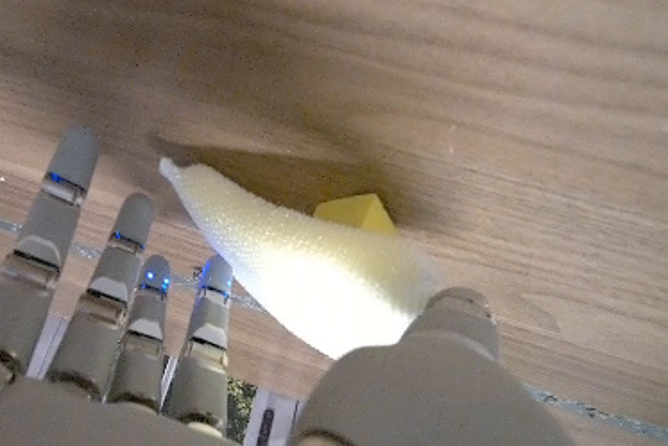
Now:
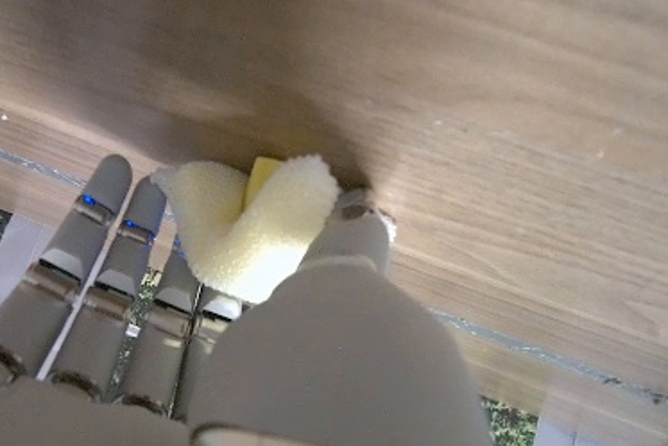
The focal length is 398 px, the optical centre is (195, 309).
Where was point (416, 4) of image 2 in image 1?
[311, 44]
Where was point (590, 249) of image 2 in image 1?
[484, 245]
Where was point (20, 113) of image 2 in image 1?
[18, 174]
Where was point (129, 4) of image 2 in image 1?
[115, 62]
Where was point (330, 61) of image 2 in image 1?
[262, 95]
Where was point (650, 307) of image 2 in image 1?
[548, 300]
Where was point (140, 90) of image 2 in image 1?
[122, 137]
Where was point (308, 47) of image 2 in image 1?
[246, 84]
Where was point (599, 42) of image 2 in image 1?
[428, 61]
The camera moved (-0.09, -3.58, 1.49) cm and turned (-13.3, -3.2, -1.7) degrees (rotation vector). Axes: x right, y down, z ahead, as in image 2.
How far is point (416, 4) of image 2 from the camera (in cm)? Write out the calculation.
In image 1: (311, 44)
Lens distortion: small, but non-square pixels can throw off triangulation
Depth by eye ≈ 7.0 cm
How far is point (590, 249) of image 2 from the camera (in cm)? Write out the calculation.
In image 1: (484, 245)
Lens distortion: small
With the camera's turn undone = (484, 245) rotated by (13.3, 3.2, 1.7) degrees = (544, 149)
Shift in y = 149 − 249 = -100 px
Pixels from centre = 149 − 309 = -160 px
Depth = (focal length × move down − pixels from centre × move ahead) ÷ shift = (398 × (-3.58) − (-160) × 1.49) ÷ (-100) = (-1424.84 − (-238.4)) ÷ (-100) = -1186.44 ÷ (-100) = 11.9 cm
